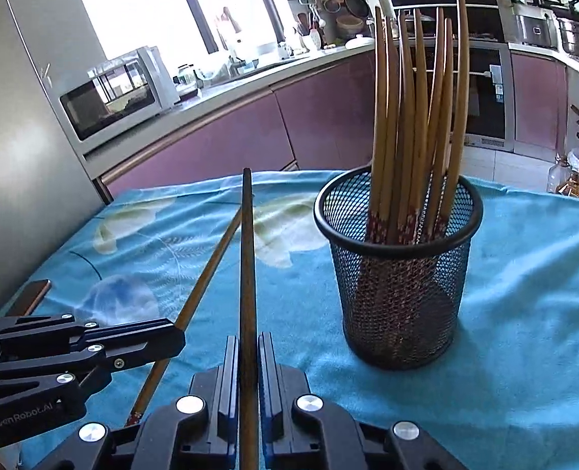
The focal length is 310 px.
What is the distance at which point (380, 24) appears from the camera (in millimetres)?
169

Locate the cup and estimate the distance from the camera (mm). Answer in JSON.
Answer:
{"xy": [402, 292], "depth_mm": 139}

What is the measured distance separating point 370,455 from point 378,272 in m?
0.086

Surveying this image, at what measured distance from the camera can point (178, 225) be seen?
0.401 metres

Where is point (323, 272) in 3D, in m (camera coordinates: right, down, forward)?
(0.029, 0.032, 0.264)

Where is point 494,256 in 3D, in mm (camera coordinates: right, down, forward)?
(174, 13, 224)

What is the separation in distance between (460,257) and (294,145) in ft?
3.869

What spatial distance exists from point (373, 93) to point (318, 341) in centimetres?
197.3

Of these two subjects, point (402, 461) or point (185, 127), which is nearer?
point (402, 461)

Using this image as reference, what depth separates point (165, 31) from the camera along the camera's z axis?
1.353 meters

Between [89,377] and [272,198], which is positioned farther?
[272,198]

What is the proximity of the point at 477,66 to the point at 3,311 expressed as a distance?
8.161ft

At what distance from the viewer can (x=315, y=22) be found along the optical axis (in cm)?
197.1

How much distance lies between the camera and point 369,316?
16.0 centimetres

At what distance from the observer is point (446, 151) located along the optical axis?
0.160 metres

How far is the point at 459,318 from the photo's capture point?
19.0 cm

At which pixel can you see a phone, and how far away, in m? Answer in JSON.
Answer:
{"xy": [32, 295], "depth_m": 0.349}

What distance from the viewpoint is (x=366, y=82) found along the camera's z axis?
5.695 feet

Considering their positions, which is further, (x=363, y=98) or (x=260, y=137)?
(x=363, y=98)
